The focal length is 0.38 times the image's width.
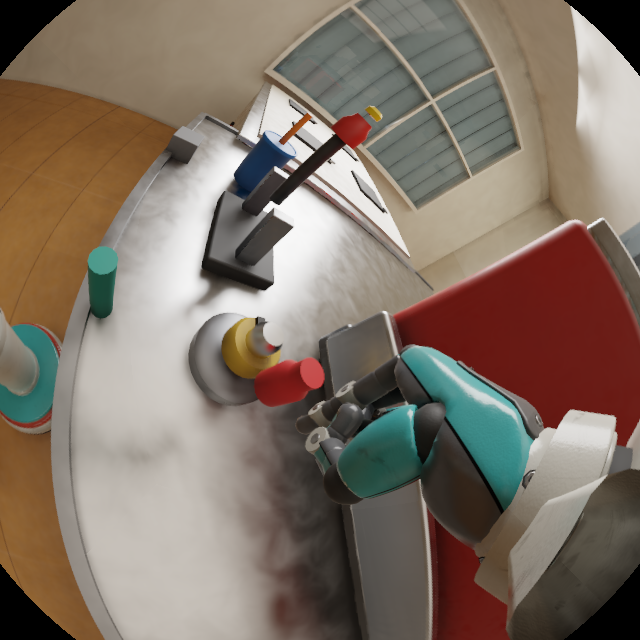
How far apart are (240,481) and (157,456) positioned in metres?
0.104

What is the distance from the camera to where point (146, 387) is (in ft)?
0.684

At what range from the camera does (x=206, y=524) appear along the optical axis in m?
0.179

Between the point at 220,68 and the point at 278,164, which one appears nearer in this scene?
the point at 278,164

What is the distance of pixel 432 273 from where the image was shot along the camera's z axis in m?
3.915

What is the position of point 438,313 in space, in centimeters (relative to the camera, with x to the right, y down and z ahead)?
(17.2, -0.9, 32.3)

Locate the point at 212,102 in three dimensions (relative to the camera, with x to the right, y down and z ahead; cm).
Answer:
(-94.4, -191.0, 136.6)

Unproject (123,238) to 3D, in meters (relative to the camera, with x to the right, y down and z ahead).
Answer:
(-0.266, -0.110, 0.239)

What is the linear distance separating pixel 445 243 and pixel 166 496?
4263mm

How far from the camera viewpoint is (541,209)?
8.287 ft

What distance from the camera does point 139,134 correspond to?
115.2 cm

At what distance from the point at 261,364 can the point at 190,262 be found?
0.193m

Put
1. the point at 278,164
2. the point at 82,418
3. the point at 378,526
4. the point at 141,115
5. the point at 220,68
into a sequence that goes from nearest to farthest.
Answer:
the point at 82,418 → the point at 378,526 → the point at 278,164 → the point at 220,68 → the point at 141,115

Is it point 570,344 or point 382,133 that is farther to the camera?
point 382,133

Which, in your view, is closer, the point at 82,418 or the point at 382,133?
the point at 82,418

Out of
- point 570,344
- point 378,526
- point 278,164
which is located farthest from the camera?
point 278,164

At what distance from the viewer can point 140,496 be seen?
5.83 inches

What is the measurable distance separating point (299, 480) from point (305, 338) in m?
0.239

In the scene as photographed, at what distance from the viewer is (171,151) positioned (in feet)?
1.098

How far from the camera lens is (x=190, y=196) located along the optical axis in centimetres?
35.5

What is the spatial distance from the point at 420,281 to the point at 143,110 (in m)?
2.787

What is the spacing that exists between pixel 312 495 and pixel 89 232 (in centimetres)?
144.3

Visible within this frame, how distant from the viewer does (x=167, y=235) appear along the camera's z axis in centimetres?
29.7
